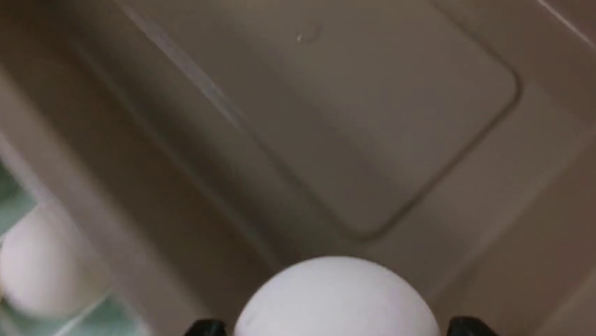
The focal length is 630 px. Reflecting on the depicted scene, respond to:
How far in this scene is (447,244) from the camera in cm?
26.9

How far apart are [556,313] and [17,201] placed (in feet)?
0.748

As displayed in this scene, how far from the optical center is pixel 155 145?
28.5 cm

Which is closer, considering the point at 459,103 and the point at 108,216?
the point at 108,216

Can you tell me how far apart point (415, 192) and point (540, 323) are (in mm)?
117

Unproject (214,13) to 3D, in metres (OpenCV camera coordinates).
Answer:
(-0.040, -0.074, 0.311)

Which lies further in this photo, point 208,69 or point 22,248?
point 208,69

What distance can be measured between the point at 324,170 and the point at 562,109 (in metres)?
0.113

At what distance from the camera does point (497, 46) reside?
300 millimetres

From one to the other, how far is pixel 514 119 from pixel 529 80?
0.021 metres

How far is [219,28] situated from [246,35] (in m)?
0.013

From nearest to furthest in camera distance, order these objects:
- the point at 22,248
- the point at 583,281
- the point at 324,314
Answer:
1. the point at 324,314
2. the point at 583,281
3. the point at 22,248

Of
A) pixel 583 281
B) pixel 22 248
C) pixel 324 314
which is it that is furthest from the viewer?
pixel 22 248

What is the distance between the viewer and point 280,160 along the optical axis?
284mm

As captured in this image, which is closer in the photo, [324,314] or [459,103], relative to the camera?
[324,314]

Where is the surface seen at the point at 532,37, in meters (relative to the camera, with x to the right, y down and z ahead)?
(0.111, -0.061, 0.300)

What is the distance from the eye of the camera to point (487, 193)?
0.276 meters

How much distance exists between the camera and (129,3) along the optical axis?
31.2 cm

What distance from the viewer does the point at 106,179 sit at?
19.2 centimetres

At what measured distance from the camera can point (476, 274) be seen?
25.9cm

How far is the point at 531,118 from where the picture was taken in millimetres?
287

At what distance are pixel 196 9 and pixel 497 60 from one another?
0.145 meters

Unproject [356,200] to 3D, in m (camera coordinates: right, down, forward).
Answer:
(0.026, 0.014, 0.277)
